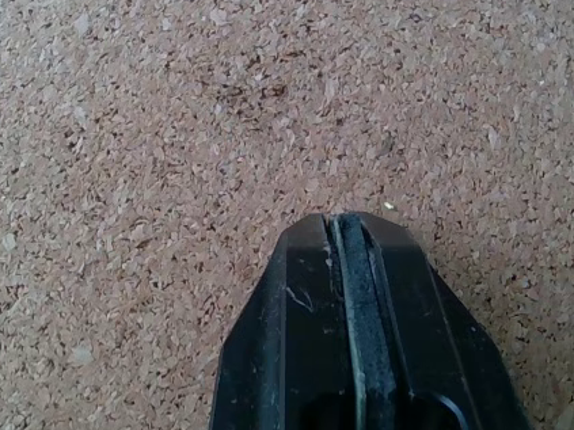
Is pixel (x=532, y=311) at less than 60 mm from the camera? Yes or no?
No

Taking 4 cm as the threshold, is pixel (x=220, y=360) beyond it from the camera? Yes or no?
Yes

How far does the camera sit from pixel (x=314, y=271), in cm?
7.7 cm

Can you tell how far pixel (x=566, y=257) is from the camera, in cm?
10.0 cm

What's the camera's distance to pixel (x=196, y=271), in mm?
106 mm

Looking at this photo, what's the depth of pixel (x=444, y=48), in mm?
114 mm

